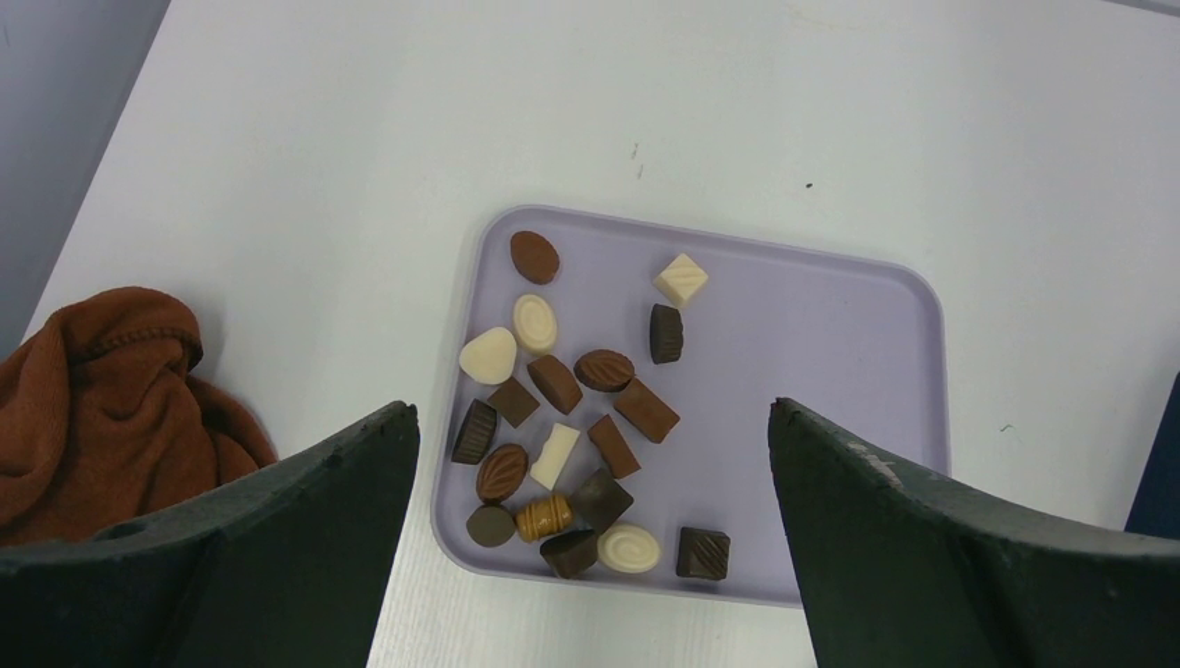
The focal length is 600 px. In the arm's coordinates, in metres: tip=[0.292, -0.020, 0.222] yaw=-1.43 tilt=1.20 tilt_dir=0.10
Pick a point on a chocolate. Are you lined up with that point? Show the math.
Chocolate: at (640, 407)
Spot straight below the gripper: (557, 477)
Error right in the image ≈ 0.047 m
Error up in the image ≈ 0.041 m
Image right, in the arm's axes = (cos(yaw), sin(yaw)) = (cos(-1.43), sin(-1.43)) = (0.140, -0.990)
Image up, in the arm's axes = (-sin(yaw), cos(yaw)) = (0.990, 0.140)
Move = error right × image right + error up × image up = 0.047 × (0.140, -0.990) + 0.041 × (0.990, 0.140) = (0.047, -0.041) m
Target = tip + move = (0.292, -0.020) + (0.047, -0.041) = (0.339, -0.061) m
Distance to move = √(0.047² + (-0.041)²) = 0.062 m
Lined up (within 0.02 m)? 0.062 ≥ 0.02, so no
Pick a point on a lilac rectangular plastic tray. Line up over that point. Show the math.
Lilac rectangular plastic tray: at (813, 326)
Spot straight below the gripper: (557, 477)
Error right in the image ≈ 0.166 m
Error up in the image ≈ 0.100 m
Image right, in the arm's axes = (cos(yaw), sin(yaw)) = (cos(-1.43), sin(-1.43)) = (0.140, -0.990)
Image up, in the arm's axes = (-sin(yaw), cos(yaw)) = (0.990, 0.140)
Move = error right × image right + error up × image up = 0.166 × (0.140, -0.990) + 0.100 × (0.990, 0.140) = (0.122, -0.150) m
Target = tip + move = (0.292, -0.020) + (0.122, -0.150) = (0.414, -0.170) m
Distance to move = √(0.122² + (-0.150)²) = 0.193 m
Already lined up (within 0.02 m)? 0.193 ≥ 0.02, so no
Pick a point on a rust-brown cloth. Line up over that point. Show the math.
Rust-brown cloth: at (128, 437)
Spot straight below the gripper: (557, 477)
Error right in the image ≈ -0.203 m
Error up in the image ≈ 0.014 m
Image right, in the arm's axes = (cos(yaw), sin(yaw)) = (cos(-1.43), sin(-1.43)) = (0.140, -0.990)
Image up, in the arm's axes = (-sin(yaw), cos(yaw)) = (0.990, 0.140)
Move = error right × image right + error up × image up = -0.203 × (0.140, -0.990) + 0.014 × (0.990, 0.140) = (-0.015, 0.203) m
Target = tip + move = (0.292, -0.020) + (-0.015, 0.203) = (0.277, 0.183) m
Distance to move = √((-0.015)² + 0.203²) = 0.204 m
Already lined up (within 0.02 m)? 0.204 ≥ 0.02, so no
